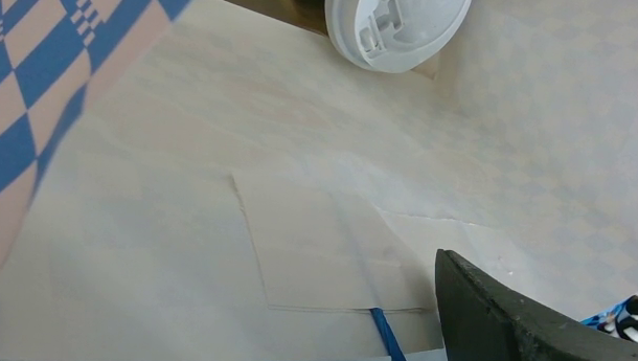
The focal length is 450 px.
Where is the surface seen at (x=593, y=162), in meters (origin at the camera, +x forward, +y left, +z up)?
(0.256, -0.160, 0.010)

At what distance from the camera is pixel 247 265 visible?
13.4 cm

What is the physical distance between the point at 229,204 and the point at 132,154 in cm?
3.6

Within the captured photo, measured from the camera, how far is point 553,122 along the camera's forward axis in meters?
0.271

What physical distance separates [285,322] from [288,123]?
0.110m

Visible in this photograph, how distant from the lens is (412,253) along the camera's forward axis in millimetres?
169

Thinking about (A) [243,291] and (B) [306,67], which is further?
(B) [306,67]

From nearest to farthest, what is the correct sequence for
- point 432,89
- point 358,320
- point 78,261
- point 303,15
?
point 78,261 < point 358,320 < point 303,15 < point 432,89

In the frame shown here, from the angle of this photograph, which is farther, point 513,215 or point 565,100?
point 565,100

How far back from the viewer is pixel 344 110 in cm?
24.5

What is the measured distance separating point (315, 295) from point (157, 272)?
4.6 cm

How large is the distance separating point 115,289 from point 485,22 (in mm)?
274

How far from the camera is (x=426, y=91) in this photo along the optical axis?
1.034ft

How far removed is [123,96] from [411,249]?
124 millimetres

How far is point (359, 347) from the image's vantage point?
0.128 metres

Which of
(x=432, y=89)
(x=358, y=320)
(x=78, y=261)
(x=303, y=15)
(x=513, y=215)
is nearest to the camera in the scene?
(x=78, y=261)

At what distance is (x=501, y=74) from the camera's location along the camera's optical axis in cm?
29.1

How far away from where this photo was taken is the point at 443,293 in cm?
13.2

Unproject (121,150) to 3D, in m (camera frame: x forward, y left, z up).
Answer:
(0.152, 0.065, 0.010)

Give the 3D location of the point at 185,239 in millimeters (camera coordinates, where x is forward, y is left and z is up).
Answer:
(133, 39, -17)

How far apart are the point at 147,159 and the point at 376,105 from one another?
150 mm

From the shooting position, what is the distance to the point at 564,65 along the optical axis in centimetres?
26.3
